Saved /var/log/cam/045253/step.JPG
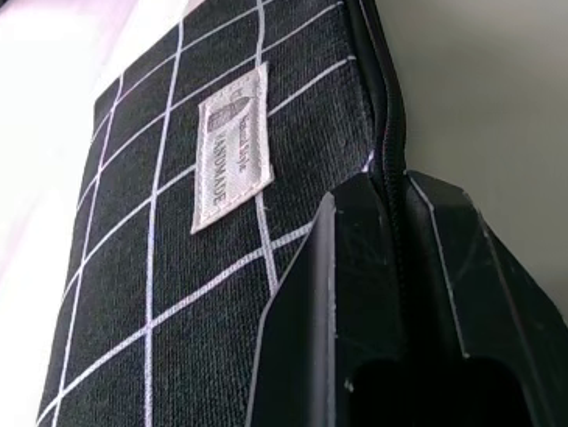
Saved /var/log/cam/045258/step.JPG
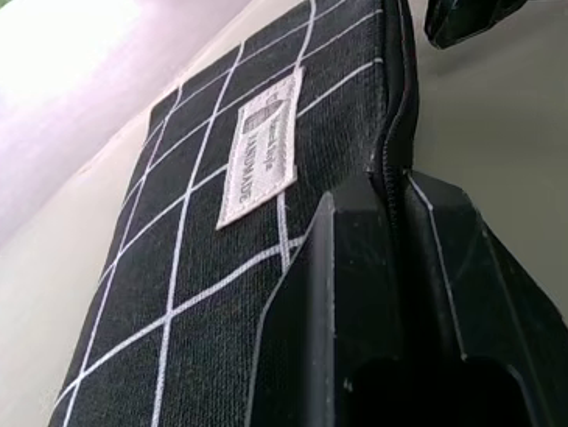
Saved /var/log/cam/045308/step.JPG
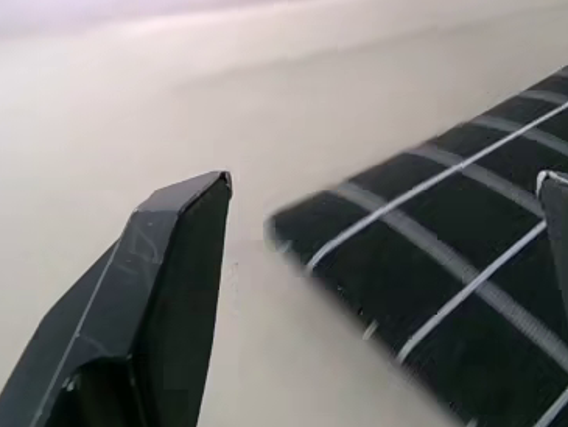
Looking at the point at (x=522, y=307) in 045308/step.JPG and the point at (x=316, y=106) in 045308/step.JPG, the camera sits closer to the point at (x=522, y=307) in 045308/step.JPG.
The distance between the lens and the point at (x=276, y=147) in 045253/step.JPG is 138 mm.
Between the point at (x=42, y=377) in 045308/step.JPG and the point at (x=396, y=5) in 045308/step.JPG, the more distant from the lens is the point at (x=396, y=5) in 045308/step.JPG.
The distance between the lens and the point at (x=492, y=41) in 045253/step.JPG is 132 mm.
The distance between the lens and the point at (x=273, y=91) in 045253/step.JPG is 152 mm.
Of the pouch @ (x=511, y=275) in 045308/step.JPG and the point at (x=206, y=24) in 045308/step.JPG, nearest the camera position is the pouch @ (x=511, y=275) in 045308/step.JPG.
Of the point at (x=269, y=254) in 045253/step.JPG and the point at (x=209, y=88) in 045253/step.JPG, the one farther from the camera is the point at (x=209, y=88) in 045253/step.JPG.
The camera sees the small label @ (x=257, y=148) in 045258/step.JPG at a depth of 162 mm.
